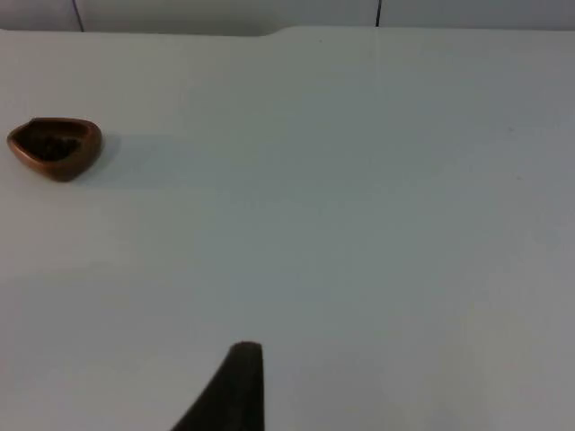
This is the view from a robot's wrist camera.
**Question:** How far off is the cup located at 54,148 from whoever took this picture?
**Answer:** The depth is 54.1 cm.

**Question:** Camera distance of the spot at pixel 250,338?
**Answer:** That's 42.7 cm.

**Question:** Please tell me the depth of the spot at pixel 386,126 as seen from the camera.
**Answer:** Roughly 59.4 cm.

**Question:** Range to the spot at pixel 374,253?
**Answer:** 48.0 cm or so.

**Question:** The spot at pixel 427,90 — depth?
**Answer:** 63.3 cm.

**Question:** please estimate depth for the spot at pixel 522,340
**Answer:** Close to 42.3 cm.

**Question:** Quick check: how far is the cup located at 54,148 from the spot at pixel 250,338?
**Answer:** approx 28.3 cm

